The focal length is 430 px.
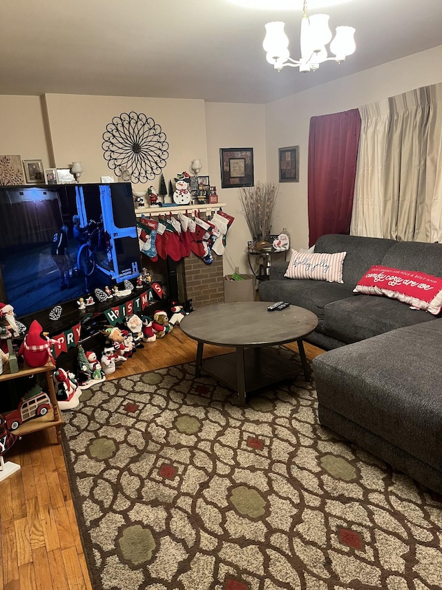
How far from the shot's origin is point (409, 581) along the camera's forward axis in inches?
55.8

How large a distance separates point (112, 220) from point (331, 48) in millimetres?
2244

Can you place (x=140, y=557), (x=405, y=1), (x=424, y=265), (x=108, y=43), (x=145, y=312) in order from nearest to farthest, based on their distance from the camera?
(x=140, y=557) → (x=405, y=1) → (x=108, y=43) → (x=424, y=265) → (x=145, y=312)

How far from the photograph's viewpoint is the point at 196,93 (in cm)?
415

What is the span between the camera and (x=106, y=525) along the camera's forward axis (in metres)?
1.73

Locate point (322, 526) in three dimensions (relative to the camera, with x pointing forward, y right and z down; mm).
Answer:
(1662, 395, 900)

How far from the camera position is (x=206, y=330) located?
267cm

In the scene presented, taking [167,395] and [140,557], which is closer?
[140,557]

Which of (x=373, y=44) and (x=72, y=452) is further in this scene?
(x=373, y=44)

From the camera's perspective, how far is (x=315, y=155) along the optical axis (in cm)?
432

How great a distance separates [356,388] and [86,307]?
2.11m

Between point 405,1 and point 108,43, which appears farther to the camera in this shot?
point 108,43

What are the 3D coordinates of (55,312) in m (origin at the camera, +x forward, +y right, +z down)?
(2.98, -1.16, 0.12)

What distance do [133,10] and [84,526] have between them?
240 cm

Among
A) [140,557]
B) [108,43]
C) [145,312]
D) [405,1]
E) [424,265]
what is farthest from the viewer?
[145,312]

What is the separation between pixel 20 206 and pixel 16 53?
96 cm

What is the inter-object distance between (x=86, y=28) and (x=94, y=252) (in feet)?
5.28

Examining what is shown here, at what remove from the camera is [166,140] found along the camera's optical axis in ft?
14.4

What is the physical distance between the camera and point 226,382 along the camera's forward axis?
105 inches

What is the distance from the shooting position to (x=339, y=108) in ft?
13.3

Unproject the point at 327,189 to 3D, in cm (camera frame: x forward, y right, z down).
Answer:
(427, 106, -105)

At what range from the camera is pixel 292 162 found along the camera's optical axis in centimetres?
480

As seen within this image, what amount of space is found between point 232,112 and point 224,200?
1.00 m
